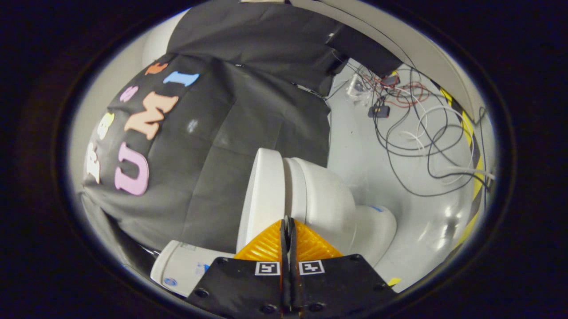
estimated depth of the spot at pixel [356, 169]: 681 mm
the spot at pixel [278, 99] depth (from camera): 934 mm
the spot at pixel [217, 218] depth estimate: 649 mm
